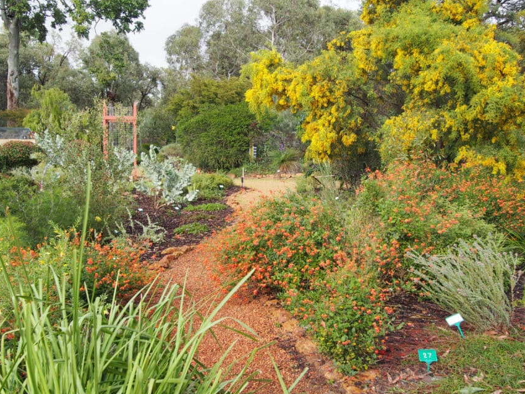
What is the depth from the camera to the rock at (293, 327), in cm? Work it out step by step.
Opposite edges: (288, 319), (300, 336)
True span across the view ≈ 15.9 cm
Apparent span = √((300 - 288)² + (336 - 319)²) = 21 px
Focal length ≈ 450 px
Distance = focal length × true span / apparent span = 450 × 15.9 / 21 = 340.7 cm
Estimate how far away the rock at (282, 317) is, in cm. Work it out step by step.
Opposite edges: (273, 316), (291, 316)
True span across the view ≈ 14.8 cm
Apparent span = 291 - 273 = 18 px
Distance = focal length × true span / apparent span = 450 × 14.8 / 18 = 370.0 cm
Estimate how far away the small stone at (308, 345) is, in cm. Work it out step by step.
Opposite edges: (295, 347), (317, 347)
True span across the view ≈ 15.5 cm
Apparent span = 317 - 295 = 22 px
Distance = focal length × true span / apparent span = 450 × 15.5 / 22 = 317.0 cm
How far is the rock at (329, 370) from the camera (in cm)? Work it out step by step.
Opposite edges: (322, 364), (338, 382)
True span across the view ≈ 14.9 cm
Apparent span = √((338 - 322)² + (382 - 364)²) = 24 px
Distance = focal length × true span / apparent span = 450 × 14.9 / 24 = 279.4 cm
